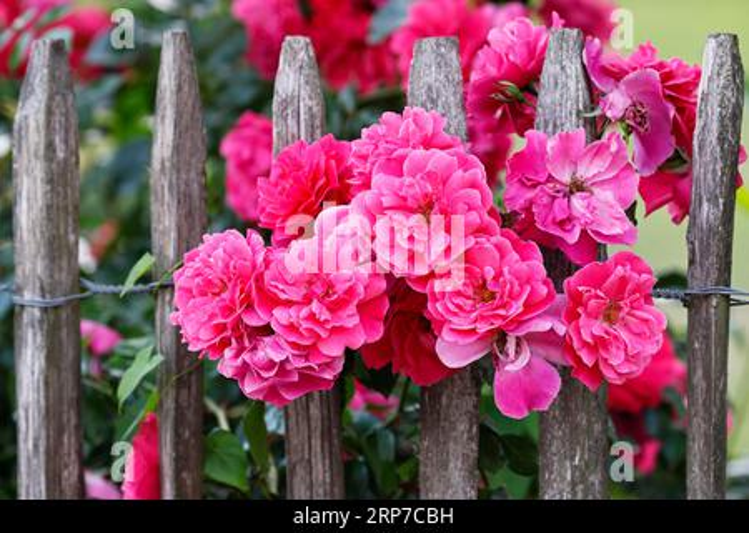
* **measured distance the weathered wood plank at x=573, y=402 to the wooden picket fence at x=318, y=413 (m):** 0.17
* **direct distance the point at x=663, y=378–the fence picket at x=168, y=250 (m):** 0.46
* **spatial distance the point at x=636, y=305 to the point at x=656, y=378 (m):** 0.40
